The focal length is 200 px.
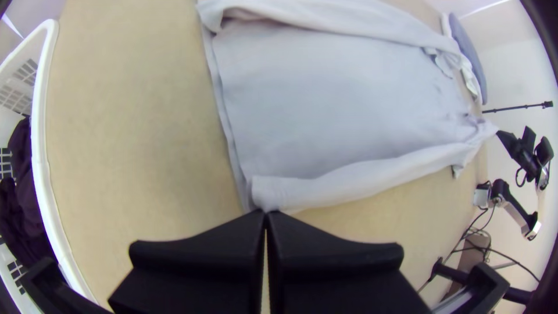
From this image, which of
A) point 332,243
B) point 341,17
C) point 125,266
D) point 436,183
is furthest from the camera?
point 436,183

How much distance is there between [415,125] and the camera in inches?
9.55

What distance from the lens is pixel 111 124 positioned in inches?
5.66

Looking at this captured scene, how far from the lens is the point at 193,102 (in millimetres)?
166

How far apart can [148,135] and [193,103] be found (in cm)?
5.0

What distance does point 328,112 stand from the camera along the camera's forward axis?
19.9 centimetres

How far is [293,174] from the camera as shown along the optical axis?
0.19 m

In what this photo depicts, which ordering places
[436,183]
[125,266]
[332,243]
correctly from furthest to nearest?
1. [436,183]
2. [125,266]
3. [332,243]

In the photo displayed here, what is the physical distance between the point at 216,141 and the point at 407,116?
26.9cm

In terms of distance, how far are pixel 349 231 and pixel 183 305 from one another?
218 mm

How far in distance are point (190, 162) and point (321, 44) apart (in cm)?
19.2

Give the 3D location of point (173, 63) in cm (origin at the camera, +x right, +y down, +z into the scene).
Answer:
(-8.6, -9.2, 16.0)

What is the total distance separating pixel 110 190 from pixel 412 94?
0.42m

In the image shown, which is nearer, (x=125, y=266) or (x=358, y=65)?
(x=125, y=266)

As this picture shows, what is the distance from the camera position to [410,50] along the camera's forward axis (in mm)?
253

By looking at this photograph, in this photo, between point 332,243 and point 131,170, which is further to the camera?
point 131,170

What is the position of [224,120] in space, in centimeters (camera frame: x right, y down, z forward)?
(-3.6, -3.6, 17.3)

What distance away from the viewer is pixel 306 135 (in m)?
0.19

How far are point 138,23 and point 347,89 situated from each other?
249 mm

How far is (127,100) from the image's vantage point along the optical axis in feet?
0.49

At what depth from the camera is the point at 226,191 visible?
17.3 centimetres

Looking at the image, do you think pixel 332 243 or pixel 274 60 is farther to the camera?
pixel 274 60

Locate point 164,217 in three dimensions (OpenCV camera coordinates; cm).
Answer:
(-9.0, 5.0, 15.7)
